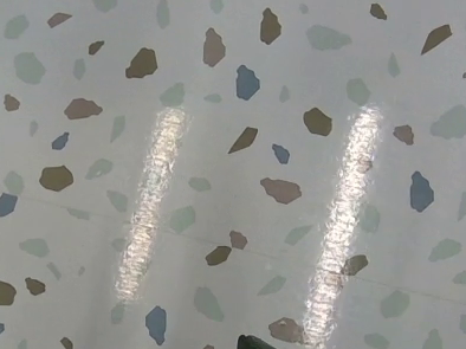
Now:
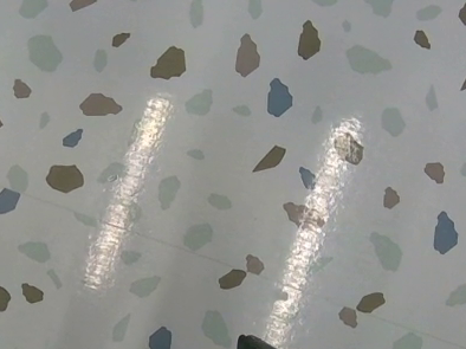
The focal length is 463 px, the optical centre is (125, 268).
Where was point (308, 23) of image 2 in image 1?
[267, 10]
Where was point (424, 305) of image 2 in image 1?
[407, 263]
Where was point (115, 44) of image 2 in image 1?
[91, 52]
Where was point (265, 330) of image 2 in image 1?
[254, 301]
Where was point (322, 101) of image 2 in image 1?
[287, 80]
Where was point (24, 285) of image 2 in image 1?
[27, 279]
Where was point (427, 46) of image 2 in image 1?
[384, 17]
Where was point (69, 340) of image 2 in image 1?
[71, 326]
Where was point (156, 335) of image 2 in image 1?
[152, 314]
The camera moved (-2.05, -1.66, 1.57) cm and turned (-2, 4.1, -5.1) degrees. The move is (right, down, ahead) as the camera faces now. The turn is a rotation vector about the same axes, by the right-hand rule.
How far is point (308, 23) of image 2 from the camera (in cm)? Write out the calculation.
Match in image 1: (267, 10)
Lens distortion: small
Without the rotation = (267, 10) rotated by (2, -4.1, 5.1) degrees = (257, 6)
Parallax in x = 257 - 308 = -51 px
Pixels from centre = 257 - 125 = 132 px
Depth = (focal length × move right - pixels from centre × move ahead) / parallax = (463 × (-2.05) - 132 × 1.57) / (-51) = (-949.15 - 207.24) / (-51) = -1156.39 / (-51) = 22.7 cm
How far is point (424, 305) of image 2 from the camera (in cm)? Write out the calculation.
Match in image 1: (407, 263)
Lens distortion: small
Without the rotation = (407, 263) rotated by (2, -4.1, 5.1) degrees = (364, 270)
Parallax in x = 364 - 424 = -60 px
Pixels from centre = 364 - 125 = 239 px
Depth = (focal length × move right - pixels from centre × move ahead) / parallax = (463 × (-2.05) - 239 × 1.57) / (-60) = (-949.15 - 375.23) / (-60) = -1324.38 / (-60) = 22.1 cm
